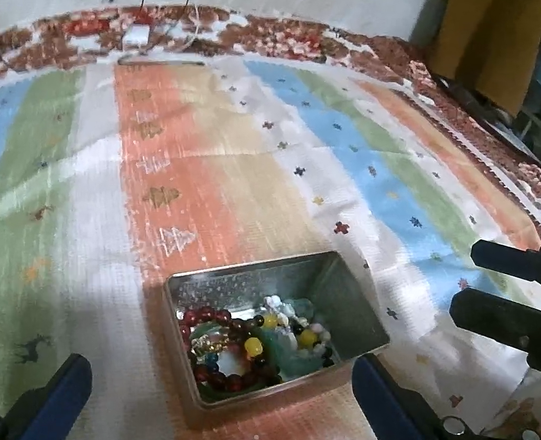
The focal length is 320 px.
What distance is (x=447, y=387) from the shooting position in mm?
236

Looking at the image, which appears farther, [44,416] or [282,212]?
[282,212]

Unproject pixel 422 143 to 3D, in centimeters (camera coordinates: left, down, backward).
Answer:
(-36.3, -19.1, -69.5)

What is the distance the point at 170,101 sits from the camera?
0.523 m

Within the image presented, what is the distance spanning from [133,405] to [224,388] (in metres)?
0.068

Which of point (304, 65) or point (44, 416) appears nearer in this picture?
point (44, 416)

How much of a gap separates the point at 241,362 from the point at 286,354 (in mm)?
39

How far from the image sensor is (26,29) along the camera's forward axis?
0.643 metres

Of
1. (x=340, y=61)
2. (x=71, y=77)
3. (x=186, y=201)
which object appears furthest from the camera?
(x=340, y=61)

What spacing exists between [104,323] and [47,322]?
2.00 inches

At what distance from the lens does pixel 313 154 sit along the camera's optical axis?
19.07 inches

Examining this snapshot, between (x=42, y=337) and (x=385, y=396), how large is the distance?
245 millimetres

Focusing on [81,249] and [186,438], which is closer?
[186,438]

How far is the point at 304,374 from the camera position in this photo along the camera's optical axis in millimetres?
238

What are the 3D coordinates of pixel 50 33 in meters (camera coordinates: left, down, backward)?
(0.598, -0.584, -0.666)

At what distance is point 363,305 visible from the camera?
235 millimetres

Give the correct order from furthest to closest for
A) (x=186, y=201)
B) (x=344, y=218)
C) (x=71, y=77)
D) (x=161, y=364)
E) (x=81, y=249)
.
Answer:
(x=71, y=77) → (x=344, y=218) → (x=186, y=201) → (x=81, y=249) → (x=161, y=364)

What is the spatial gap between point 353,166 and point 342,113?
0.704 ft

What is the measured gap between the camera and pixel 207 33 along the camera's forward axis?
826 mm

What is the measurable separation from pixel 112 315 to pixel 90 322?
0.020 metres

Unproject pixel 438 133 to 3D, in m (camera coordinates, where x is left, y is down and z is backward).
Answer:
(-0.485, -0.261, -0.816)

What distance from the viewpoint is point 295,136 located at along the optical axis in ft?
1.671

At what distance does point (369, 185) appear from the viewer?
471 millimetres
